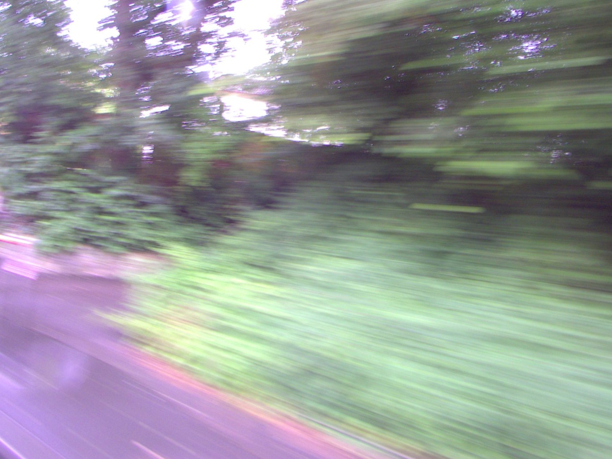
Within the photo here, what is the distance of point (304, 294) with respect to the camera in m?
3.66

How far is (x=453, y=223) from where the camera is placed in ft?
14.4

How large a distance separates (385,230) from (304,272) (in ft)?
4.10

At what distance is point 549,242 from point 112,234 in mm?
7141

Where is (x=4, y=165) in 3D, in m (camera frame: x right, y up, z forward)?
(-6.52, 1.34, 7.84)

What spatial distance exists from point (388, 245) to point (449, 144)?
1.19 meters

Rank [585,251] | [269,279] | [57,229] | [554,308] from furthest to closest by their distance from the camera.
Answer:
[57,229]
[269,279]
[585,251]
[554,308]

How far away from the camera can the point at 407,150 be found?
10.7ft

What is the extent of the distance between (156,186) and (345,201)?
14.0 ft

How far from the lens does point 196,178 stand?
759 cm

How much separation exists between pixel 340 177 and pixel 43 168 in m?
5.81

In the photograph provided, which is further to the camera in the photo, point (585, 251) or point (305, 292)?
point (305, 292)

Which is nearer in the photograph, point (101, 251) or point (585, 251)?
point (585, 251)

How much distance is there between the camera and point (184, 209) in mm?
8583

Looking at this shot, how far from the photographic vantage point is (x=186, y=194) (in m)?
8.21

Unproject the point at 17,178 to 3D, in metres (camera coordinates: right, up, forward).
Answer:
(-5.78, 0.98, 7.26)

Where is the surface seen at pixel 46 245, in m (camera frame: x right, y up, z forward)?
(-5.04, -0.30, 7.06)

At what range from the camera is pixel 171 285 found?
4.93 metres

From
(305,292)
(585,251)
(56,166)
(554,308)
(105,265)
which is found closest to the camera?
(554,308)

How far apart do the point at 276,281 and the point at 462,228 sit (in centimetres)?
237

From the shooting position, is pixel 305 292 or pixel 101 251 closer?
pixel 305 292

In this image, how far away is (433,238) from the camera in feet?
12.9

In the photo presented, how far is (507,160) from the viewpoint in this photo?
281 centimetres
